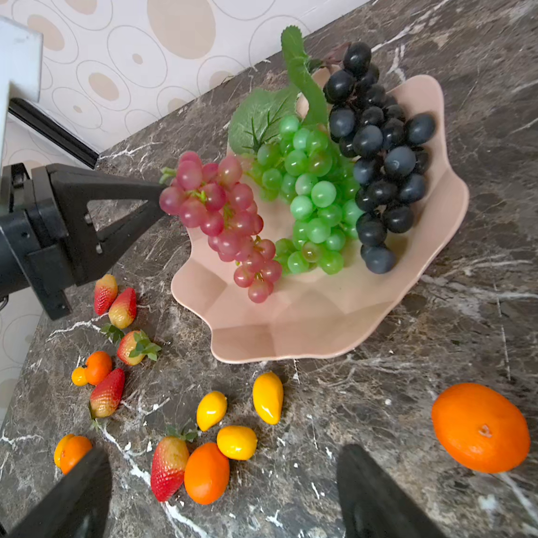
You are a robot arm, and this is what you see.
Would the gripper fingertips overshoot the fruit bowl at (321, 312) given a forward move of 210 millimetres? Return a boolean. True
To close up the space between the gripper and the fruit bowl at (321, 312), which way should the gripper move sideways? Right.
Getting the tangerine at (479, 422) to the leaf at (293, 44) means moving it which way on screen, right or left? Left.
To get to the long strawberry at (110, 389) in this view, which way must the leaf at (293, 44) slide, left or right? Left.
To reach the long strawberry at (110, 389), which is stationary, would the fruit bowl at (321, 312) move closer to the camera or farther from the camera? Farther.
